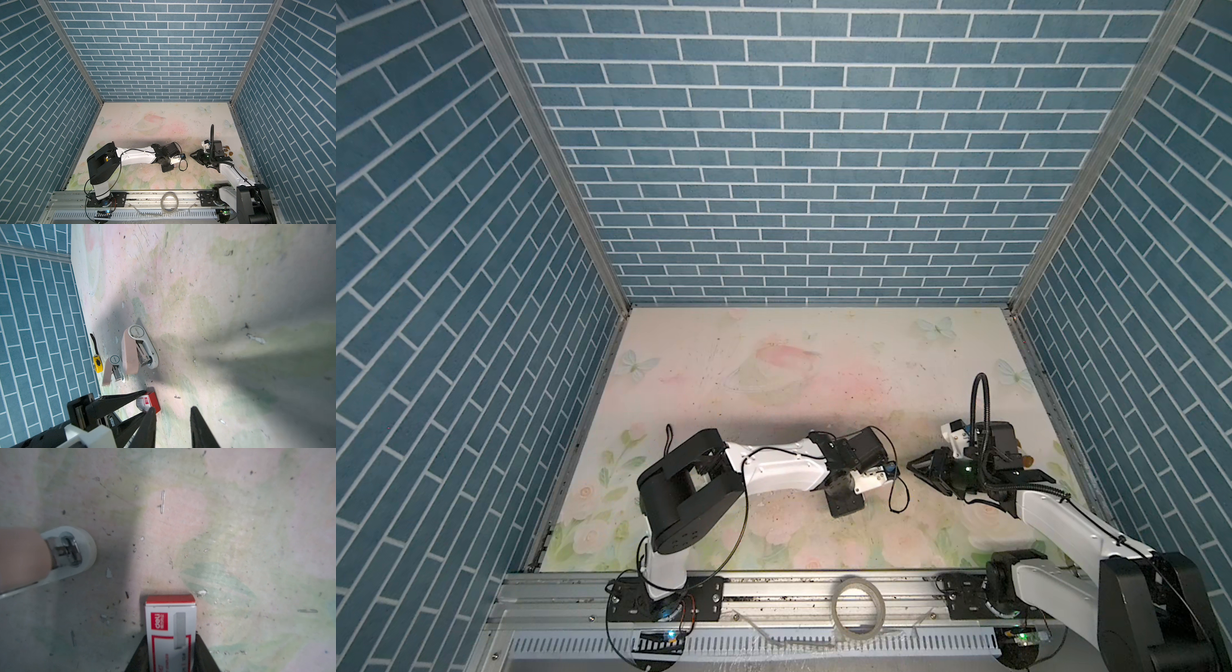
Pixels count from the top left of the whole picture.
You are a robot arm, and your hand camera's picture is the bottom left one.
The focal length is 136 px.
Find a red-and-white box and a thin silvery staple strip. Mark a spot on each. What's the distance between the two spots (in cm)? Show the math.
Red-and-white box: pixel (170, 612), depth ≈ 7.9 cm
Thin silvery staple strip: pixel (163, 501), depth ≈ 8.3 cm
Gap across the image ≈ 6.1 cm
Depth gap = 8.3 − 7.9 = 0.4 cm
Straight-line distance = √(gap across the image² + depth gap²) = √(6.1² + 0.4²) = 6.1 cm
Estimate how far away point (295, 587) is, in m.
0.09
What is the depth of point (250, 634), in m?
0.10
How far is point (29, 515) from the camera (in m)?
0.09
